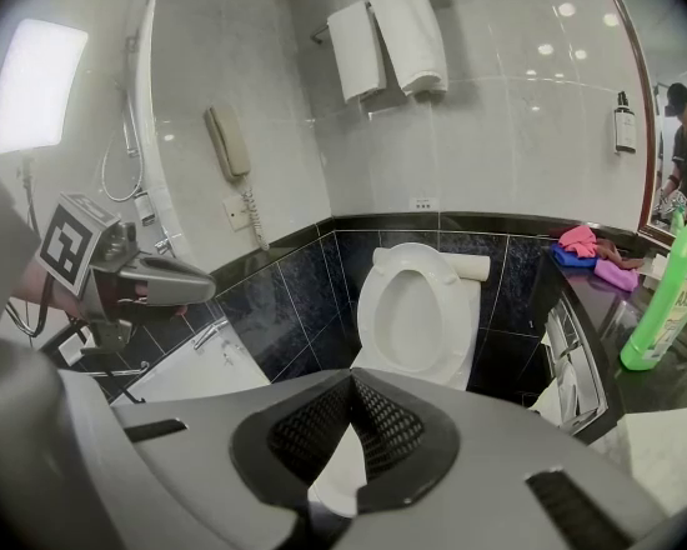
- How far back from the lens is pixel (341, 281) (cm)? Roughly is fine. Just the number.
= 97
- What's the distance to pixel (216, 140) from the camera position (cm)? Roughly is fine. Just the number.
= 38
- Depth to pixel (396, 285), please. I need it in cm. Roughly is fine. Just the number.
= 53
- Quick check: how far is pixel (216, 140) from pixel (396, 285) (cm)? Roughly is fine. Just the number.
= 64
- Tell me the distance between the camera and pixel (284, 119). I need it in cm. Roughly is fine. Just the number.
= 54
